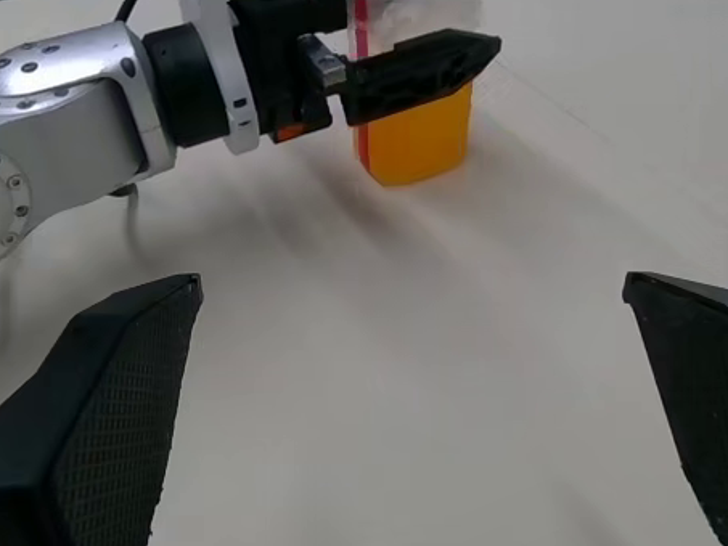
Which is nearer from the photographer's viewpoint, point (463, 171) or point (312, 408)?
point (312, 408)

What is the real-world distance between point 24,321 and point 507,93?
0.292 metres

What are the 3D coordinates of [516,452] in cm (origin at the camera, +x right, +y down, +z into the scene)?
(5.3, 6.2, 22.6)

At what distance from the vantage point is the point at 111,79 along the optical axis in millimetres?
228

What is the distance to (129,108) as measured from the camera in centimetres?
23.7

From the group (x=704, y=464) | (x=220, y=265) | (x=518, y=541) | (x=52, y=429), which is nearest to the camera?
(x=52, y=429)

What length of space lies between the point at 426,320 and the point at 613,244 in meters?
0.099

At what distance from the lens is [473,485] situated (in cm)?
21.9

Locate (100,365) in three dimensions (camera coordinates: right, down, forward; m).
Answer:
(-0.028, 0.010, 0.068)

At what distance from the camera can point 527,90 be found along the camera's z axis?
1.275 ft

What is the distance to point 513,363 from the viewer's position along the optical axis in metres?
0.252

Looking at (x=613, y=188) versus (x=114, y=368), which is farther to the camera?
(x=613, y=188)

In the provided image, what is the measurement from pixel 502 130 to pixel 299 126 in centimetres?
13.5

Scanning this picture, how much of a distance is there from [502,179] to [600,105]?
9.8cm

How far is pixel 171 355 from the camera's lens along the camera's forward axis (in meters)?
0.089

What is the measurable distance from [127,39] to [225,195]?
0.350 ft

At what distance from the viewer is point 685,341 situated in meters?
0.088

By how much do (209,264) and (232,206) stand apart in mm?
41

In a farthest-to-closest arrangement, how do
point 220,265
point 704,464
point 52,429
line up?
point 220,265 → point 704,464 → point 52,429

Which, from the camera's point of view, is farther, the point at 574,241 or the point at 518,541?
the point at 574,241

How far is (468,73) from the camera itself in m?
0.269

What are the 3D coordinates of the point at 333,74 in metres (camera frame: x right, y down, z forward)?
(-0.012, -0.078, 0.243)

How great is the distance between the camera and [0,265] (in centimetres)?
29.6
